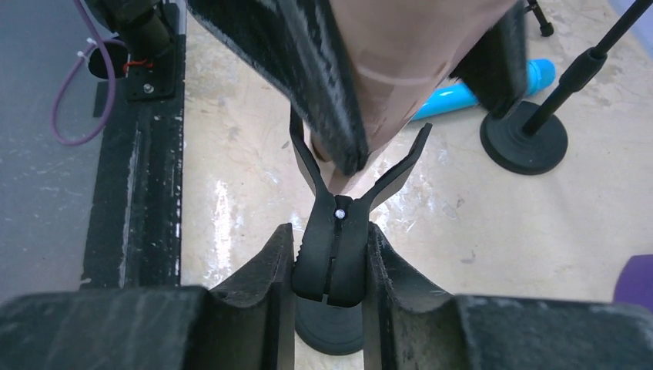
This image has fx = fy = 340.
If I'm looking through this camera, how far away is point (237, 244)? roughly 40.2 centimetres
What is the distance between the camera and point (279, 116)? roughly 47.6 centimetres
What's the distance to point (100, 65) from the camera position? roughly 51.5 centimetres
